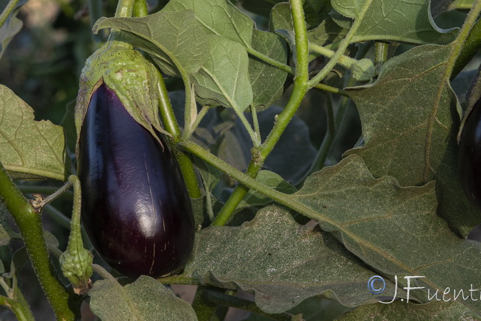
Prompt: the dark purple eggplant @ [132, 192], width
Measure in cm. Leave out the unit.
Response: 6.9

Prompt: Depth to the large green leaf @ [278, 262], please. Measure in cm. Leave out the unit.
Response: 73.8

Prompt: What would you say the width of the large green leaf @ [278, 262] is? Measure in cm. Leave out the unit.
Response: 7.0

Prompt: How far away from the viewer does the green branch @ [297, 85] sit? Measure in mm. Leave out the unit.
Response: 739

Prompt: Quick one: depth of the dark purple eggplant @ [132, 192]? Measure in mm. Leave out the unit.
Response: 695

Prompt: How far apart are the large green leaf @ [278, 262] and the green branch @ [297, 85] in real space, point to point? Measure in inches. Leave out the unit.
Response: 4.9

